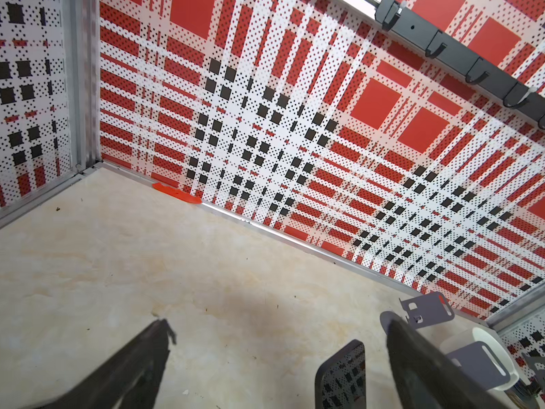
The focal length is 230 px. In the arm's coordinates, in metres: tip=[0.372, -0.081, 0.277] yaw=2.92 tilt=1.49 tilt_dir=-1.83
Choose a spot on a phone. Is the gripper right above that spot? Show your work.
Phone: pixel (340, 372)
Going straight down, the gripper lands: below the picture
Error right in the picture: about 0.108 m
Error up in the picture: about 0.046 m
Picture right, in the arm's axes = (cos(yaw), sin(yaw)) = (cos(2.92), sin(2.92)) = (-0.976, 0.220)
Picture up, in the arm's axes = (-sin(yaw), cos(yaw)) = (-0.220, -0.976)
Move = error right * picture right + error up * picture up = 0.108 * (-0.976, 0.220) + 0.046 * (-0.220, -0.976) = (-0.116, -0.021) m
Goal = tip + move = (0.372, -0.081) + (-0.116, -0.021) = (0.256, -0.102) m
Length of the move = sqrt((-0.116)^2 + (-0.021)^2) = 0.118 m
Lined up (within 0.02 m)? 0.118 >= 0.02, so no
